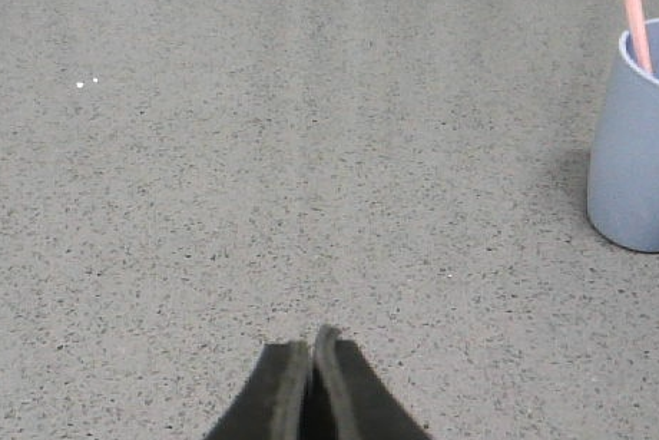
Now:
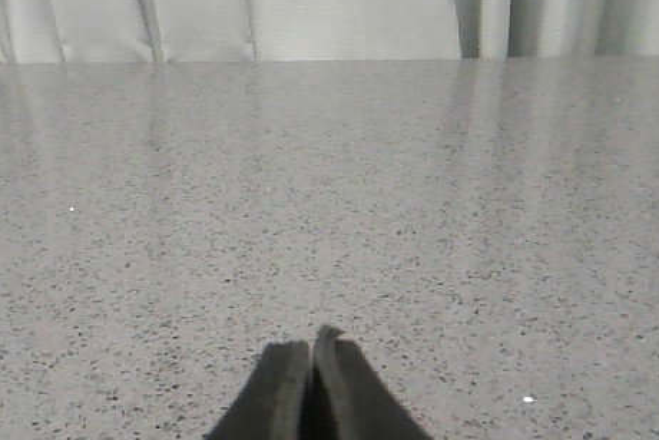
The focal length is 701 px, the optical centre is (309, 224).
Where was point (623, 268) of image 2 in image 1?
[395, 279]
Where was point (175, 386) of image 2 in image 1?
out of view
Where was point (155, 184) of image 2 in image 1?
out of view
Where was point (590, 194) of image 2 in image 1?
[377, 180]
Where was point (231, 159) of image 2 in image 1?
[44, 160]
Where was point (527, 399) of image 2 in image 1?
out of view
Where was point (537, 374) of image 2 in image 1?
hidden
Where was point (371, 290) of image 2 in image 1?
[190, 337]
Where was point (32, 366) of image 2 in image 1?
out of view
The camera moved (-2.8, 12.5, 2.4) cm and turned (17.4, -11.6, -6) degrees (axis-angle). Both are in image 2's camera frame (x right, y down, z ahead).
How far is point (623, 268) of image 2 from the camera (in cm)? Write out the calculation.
In image 1: (395, 279)
Lens distortion: small
Corrected for the turn = (395, 279) rotated by (-17.4, 11.6, 6) degrees = (539, 533)
Disparity in y = 533 − 268 = 265 px
Pixels from centre = 533 − 224 = 309 px
Depth = (focal length × move down − pixels from centre × move ahead) / disparity = (701 × 12.5 − 309 × 2.4) / 265 = (8762.5 − 741.6) / 265 = 8020.9 / 265 = 30.3 cm
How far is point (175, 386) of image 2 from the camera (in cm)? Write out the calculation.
In image 1: out of view, so can't triangulate
Depth ≈ 23.8 cm
